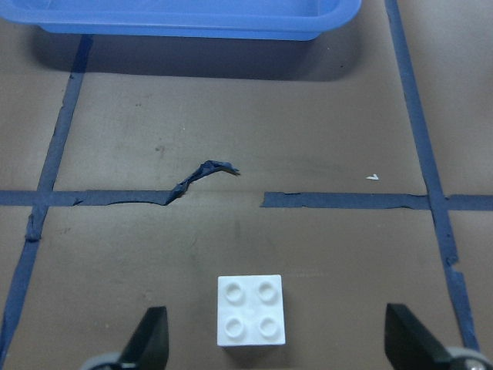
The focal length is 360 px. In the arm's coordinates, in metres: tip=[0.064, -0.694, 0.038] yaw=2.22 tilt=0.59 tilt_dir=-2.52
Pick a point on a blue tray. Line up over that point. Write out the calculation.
Blue tray: pixel (276, 19)
Spot straight below the gripper: (272, 317)
Error right in the picture: about 0.009 m
Error up in the picture: about 0.181 m
Picture right, in the arm's axes = (cos(yaw), sin(yaw)) = (cos(2.22), sin(2.22)) = (-0.605, 0.797)
Picture up, in the arm's axes = (-sin(yaw), cos(yaw)) = (-0.797, -0.605)
Move = error right * picture right + error up * picture up = 0.009 * (-0.605, 0.797) + 0.181 * (-0.797, -0.605) = (-0.150, -0.102) m
Target = tip + move = (0.064, -0.694) + (-0.150, -0.102) = (-0.086, -0.796) m
Length of the move = sqrt((-0.150)^2 + (-0.102)^2) = 0.181 m
Lined up before the move (within 0.02 m)? 0.181 >= 0.02, so no
